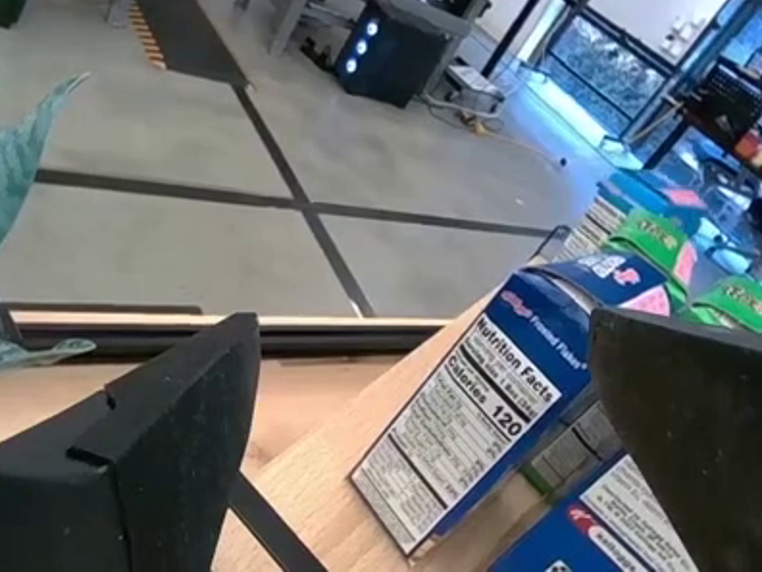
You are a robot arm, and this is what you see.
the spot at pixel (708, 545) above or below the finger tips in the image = below
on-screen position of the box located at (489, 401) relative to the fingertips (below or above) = below
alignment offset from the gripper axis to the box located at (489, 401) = 3.2 centimetres to the right / 7.2 centimetres down
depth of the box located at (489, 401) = 21.2 centimetres
